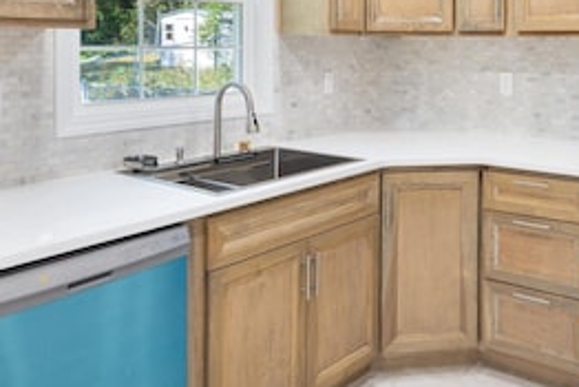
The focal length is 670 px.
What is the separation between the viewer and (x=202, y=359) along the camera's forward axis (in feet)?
7.44

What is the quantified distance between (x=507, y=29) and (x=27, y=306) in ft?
7.59

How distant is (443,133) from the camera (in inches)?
140

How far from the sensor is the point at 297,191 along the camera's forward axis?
2.45 meters

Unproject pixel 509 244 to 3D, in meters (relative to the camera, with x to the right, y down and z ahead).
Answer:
(0.95, 0.21, 2.81)

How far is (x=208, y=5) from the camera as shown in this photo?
3.00m

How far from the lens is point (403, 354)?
3024 mm

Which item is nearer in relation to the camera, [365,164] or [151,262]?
[151,262]

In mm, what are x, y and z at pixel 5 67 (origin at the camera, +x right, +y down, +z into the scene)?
(-920, -432, 2326)

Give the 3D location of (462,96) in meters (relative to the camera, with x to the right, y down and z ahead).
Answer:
(0.96, -0.54, 3.55)

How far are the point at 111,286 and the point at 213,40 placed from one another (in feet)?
4.75

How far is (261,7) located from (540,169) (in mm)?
1495

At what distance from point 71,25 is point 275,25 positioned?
124 cm

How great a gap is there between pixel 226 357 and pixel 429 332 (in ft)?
3.51

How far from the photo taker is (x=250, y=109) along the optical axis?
2629 millimetres

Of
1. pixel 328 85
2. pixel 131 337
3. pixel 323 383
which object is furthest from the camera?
pixel 328 85

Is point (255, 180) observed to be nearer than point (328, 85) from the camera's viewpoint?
Yes

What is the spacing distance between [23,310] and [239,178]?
3.79ft

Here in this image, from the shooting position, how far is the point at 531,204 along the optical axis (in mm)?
2705

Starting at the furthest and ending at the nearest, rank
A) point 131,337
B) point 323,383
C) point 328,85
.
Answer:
point 328,85, point 323,383, point 131,337

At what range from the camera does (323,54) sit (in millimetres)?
3433

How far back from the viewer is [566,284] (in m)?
2.66

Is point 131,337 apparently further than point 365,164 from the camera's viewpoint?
No
